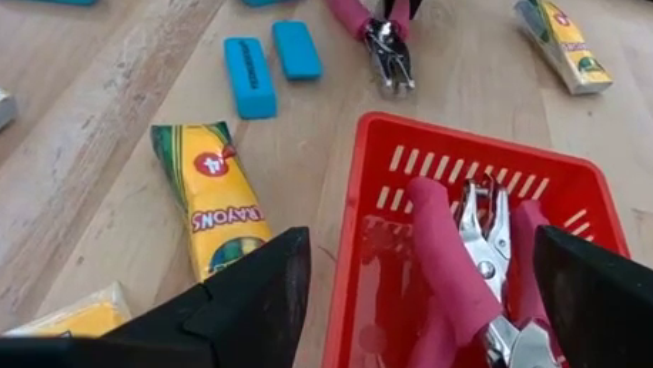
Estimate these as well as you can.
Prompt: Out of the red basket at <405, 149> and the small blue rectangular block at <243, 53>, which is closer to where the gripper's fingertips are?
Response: the red basket

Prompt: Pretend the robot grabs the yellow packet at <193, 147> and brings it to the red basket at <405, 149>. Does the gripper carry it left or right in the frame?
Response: right

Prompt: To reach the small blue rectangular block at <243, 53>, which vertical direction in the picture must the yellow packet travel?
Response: up

